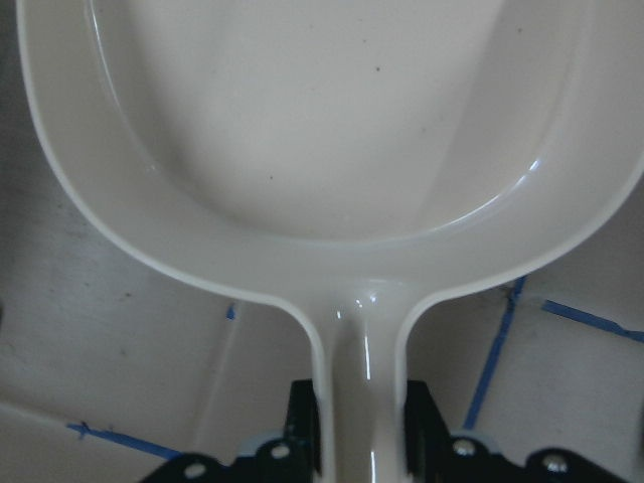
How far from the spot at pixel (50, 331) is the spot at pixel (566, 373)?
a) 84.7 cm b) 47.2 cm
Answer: b)
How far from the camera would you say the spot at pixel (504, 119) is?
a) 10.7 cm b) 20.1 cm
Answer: b)
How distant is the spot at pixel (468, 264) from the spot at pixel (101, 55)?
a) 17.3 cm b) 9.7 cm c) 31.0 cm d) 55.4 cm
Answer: a)
